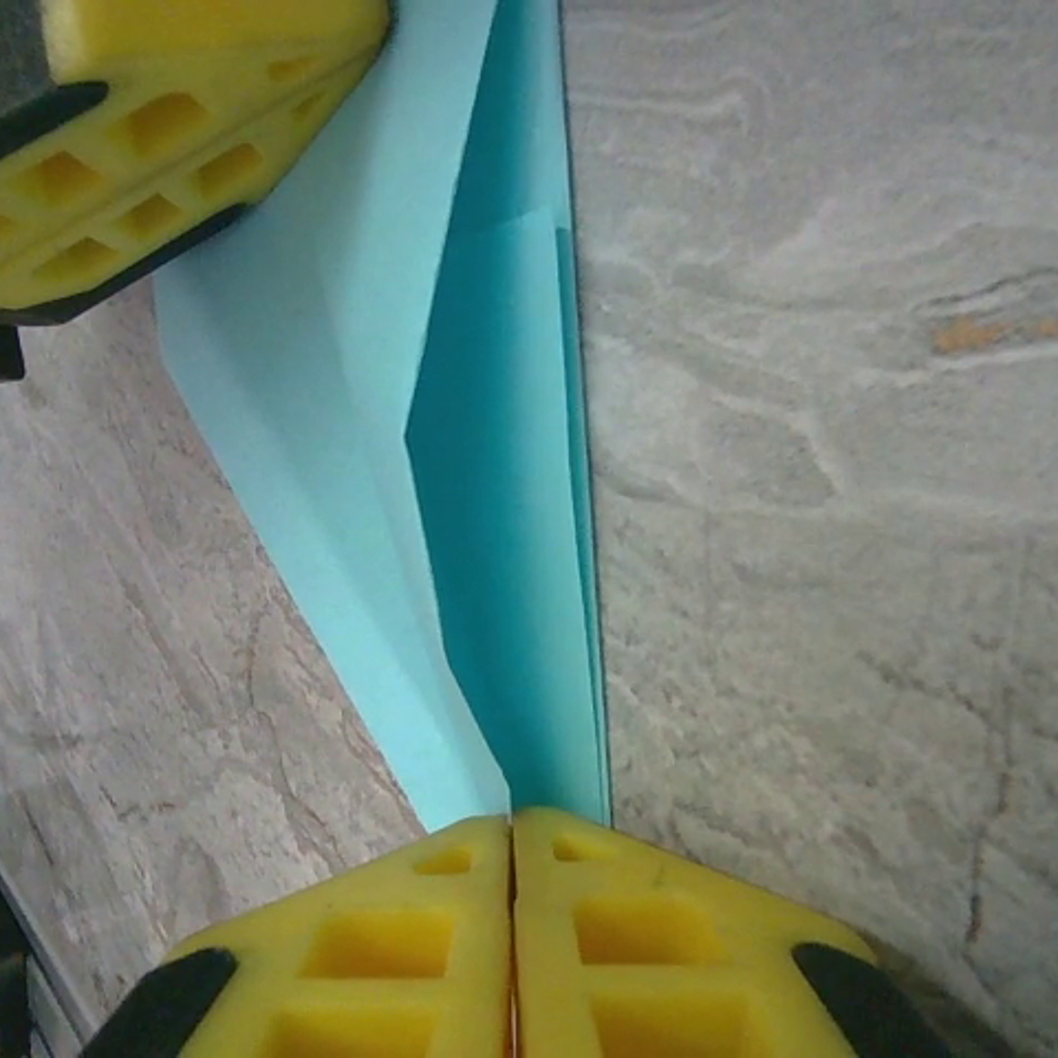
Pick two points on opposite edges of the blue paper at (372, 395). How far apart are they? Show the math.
Physical size ≈ 8.7 cm
Edges: (353, 94), (398, 778)
Apparent size = √((398 - 353)² + (778 - 94)²) = 685 px
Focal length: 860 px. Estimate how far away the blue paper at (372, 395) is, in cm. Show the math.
Distance = focal length · physical size / apparent size = 860 · 8.7 / 685 = 10.9 cm
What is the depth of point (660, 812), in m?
0.09
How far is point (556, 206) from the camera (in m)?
0.09
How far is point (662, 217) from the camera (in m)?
0.08
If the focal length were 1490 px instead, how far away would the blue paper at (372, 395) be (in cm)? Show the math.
Distance = focal length · physical size / apparent size = 1490 · 8.7 / 685 = 18.9 cm
